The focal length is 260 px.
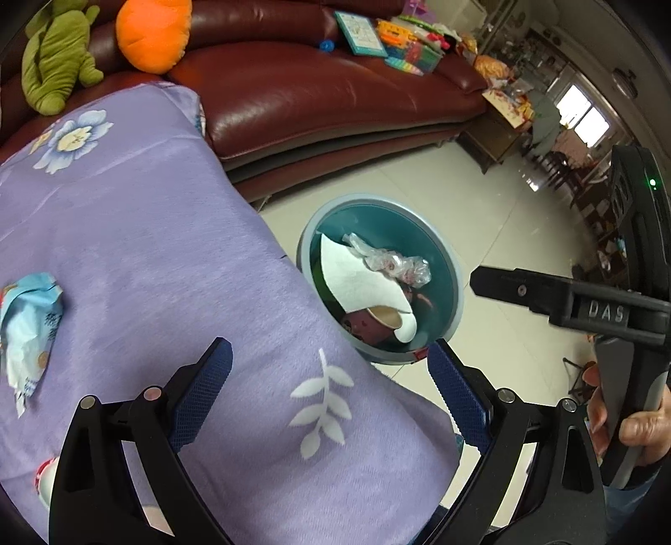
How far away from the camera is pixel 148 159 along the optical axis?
0.202 m

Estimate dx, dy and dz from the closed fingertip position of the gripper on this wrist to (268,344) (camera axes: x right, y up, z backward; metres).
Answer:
(-0.041, -0.014, -0.038)

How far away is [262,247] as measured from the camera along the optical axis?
201mm

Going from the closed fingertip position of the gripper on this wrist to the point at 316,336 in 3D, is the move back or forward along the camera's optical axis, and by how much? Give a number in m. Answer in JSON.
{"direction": "forward", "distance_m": 0.052}

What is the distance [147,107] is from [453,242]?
3.797 feet

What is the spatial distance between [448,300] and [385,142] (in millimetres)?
745

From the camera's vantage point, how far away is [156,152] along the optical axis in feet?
0.684

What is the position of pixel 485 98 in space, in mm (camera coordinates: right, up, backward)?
(990, 1097, -1121)

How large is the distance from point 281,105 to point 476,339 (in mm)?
991

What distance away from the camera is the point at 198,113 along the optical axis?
363 millimetres

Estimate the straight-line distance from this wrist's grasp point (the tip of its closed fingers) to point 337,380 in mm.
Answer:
58

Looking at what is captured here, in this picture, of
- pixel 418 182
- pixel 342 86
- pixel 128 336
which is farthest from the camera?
pixel 418 182

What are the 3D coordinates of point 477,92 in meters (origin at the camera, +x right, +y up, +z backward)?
(0.912, 1.102, -1.089)

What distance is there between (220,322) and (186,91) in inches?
16.12

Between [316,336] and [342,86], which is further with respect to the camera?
[342,86]

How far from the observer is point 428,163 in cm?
130.6

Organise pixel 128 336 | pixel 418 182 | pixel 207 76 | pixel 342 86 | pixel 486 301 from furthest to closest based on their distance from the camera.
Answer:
1. pixel 418 182
2. pixel 486 301
3. pixel 342 86
4. pixel 207 76
5. pixel 128 336

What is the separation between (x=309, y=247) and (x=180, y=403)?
0.764 ft

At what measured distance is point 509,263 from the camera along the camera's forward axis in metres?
1.153

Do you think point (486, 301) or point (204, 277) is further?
point (486, 301)

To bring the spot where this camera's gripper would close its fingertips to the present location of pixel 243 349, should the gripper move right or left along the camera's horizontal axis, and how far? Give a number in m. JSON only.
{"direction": "left", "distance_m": 0.057}

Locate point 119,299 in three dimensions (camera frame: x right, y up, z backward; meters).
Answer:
(-0.153, -0.020, -0.143)

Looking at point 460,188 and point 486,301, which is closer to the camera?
point 486,301

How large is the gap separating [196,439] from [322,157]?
28.92 inches

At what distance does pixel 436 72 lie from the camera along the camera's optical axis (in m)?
1.080

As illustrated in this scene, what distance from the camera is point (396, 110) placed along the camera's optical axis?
69.0cm

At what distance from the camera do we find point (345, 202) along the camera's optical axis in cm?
33.7
